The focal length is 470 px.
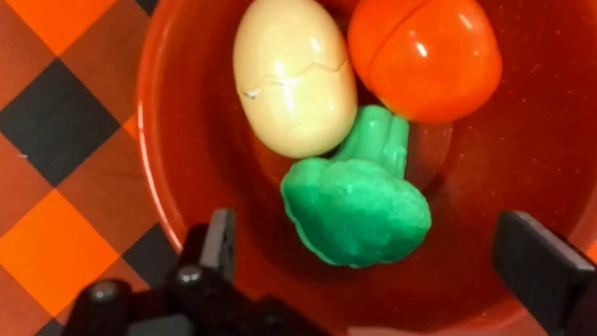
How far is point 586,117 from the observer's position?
16.7 cm

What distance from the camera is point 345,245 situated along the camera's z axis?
0.566 feet

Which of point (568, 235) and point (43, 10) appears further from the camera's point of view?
point (43, 10)

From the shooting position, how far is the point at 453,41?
0.159m

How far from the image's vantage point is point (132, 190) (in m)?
0.215

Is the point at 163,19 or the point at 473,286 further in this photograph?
the point at 473,286

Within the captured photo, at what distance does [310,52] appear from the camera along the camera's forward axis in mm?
169

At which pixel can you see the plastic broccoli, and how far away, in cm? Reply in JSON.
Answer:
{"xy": [356, 214], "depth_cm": 16.7}

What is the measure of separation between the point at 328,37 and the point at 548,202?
9.9cm

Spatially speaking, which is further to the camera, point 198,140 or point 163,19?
point 198,140

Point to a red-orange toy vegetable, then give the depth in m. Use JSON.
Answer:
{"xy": [430, 50], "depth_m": 0.160}

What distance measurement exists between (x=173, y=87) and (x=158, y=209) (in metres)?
0.045

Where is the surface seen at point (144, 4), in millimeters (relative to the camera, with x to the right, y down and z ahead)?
(-68, -73, 208)

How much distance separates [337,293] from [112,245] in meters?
0.107

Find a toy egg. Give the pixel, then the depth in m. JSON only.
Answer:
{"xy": [295, 75], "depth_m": 0.167}

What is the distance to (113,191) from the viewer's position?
0.214 metres

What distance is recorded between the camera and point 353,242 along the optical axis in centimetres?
17.1

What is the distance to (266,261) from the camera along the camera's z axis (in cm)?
18.8

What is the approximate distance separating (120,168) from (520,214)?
0.536ft

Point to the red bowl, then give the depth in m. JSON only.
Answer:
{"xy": [550, 121], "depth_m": 0.180}

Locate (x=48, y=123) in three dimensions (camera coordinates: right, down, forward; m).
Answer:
(-0.113, -0.020, 0.209)
